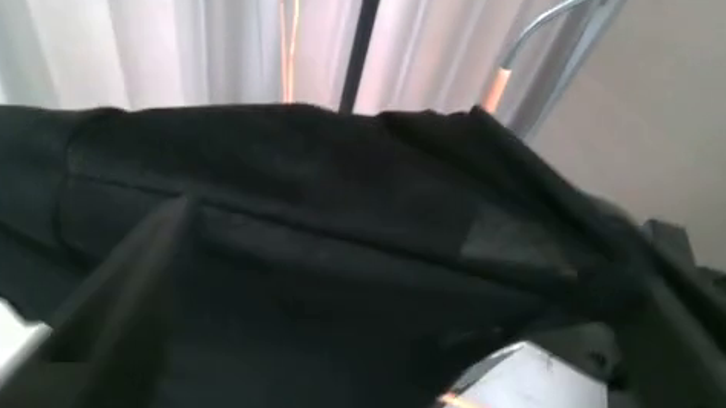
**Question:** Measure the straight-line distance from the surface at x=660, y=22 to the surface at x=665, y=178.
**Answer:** 1.4 feet.

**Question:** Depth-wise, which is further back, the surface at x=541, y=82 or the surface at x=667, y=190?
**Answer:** The surface at x=541, y=82.

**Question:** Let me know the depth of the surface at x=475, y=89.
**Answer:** 5.6 feet.

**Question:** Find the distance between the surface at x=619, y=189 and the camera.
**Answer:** 5.0 feet.

